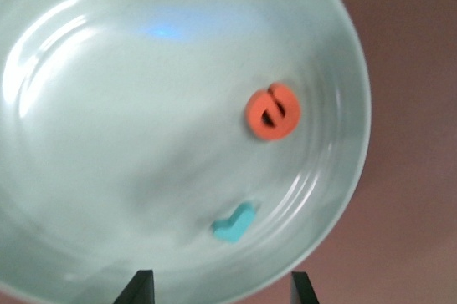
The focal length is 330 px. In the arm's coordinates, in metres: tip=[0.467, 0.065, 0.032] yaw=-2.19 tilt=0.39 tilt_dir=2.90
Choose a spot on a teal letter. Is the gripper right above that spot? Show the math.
Teal letter: pixel (233, 223)
Spot straight below the gripper: (218, 243)
Error right in the image ≈ 0.009 m
Error up in the image ≈ 0.016 m
Image right, in the arm's axes = (cos(yaw), sin(yaw)) = (cos(-2.19), sin(-2.19)) = (-0.580, -0.814)
Image up, in the arm's axes = (-sin(yaw), cos(yaw)) = (0.814, -0.580)
Move = error right × image right + error up × image up = 0.009 × (-0.580, -0.814) + 0.016 × (0.814, -0.580) = (0.008, -0.017) m
Target = tip + move = (0.467, 0.065) + (0.008, -0.017) = (0.475, 0.048) m
Length of the move = √(0.008² + (-0.017)²) = 0.019 m
Lined up (within 0.02 m)? 0.019 < 0.02, so yes
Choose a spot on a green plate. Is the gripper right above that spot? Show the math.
Green plate: pixel (75, 174)
Spot straight below the gripper: (218, 243)
Error right in the image ≈ -0.068 m
Error up in the image ≈ 0.054 m
Image right, in the arm's axes = (cos(yaw), sin(yaw)) = (cos(-2.19), sin(-2.19)) = (-0.580, -0.814)
Image up, in the arm's axes = (-sin(yaw), cos(yaw)) = (0.814, -0.580)
Move = error right × image right + error up × image up = -0.068 × (-0.580, -0.814) + 0.054 × (0.814, -0.580) = (0.083, 0.024) m
Target = tip + move = (0.467, 0.065) + (0.083, 0.024) = (0.550, 0.089) m
Length of the move = √(0.083² + 0.024²) = 0.086 m
Lined up (within 0.02 m)? 0.086 ≥ 0.02, so no
